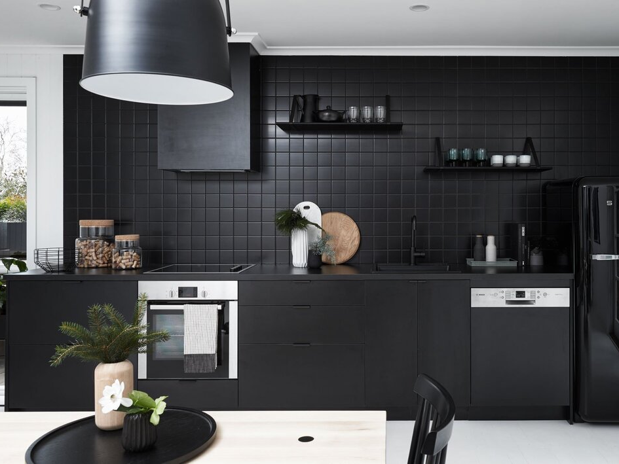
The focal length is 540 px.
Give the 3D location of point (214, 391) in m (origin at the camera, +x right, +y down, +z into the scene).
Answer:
(-0.61, 1.02, 3.43)

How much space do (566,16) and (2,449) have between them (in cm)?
365

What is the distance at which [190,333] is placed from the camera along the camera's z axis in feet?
11.0

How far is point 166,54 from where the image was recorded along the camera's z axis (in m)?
1.13

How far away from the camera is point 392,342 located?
342 cm

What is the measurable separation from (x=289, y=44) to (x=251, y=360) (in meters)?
2.25

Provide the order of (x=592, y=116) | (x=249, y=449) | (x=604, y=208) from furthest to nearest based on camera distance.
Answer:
1. (x=592, y=116)
2. (x=604, y=208)
3. (x=249, y=449)

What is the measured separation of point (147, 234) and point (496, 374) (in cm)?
267

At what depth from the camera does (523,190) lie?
13.2 ft

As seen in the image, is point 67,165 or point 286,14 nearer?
point 286,14

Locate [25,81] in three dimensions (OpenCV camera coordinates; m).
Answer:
(-2.12, -1.13, 4.04)

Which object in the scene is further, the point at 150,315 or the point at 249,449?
the point at 150,315

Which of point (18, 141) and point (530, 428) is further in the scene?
point (18, 141)

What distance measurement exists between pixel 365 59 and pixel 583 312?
2.32m

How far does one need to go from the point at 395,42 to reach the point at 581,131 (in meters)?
1.56

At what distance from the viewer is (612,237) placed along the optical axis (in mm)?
3208

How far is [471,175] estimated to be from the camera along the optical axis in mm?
4013

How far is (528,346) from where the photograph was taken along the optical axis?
133 inches

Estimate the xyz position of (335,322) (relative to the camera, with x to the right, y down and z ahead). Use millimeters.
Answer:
(168, 583, 3429)

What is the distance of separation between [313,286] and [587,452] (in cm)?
183

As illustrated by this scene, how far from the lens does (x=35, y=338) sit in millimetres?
3467

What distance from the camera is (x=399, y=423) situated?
11.3 feet

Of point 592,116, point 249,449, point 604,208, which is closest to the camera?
point 249,449
